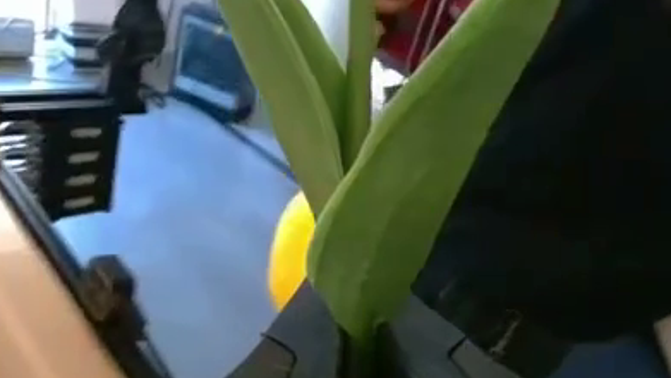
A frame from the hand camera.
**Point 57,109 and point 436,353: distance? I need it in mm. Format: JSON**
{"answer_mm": 896}

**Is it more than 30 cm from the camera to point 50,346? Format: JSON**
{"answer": true}

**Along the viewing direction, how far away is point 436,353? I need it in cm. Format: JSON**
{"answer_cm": 7.2}

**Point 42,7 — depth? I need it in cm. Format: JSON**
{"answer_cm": 336.2}

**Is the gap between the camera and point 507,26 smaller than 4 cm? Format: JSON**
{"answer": false}

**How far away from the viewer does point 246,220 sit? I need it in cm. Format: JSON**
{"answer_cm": 267.3}

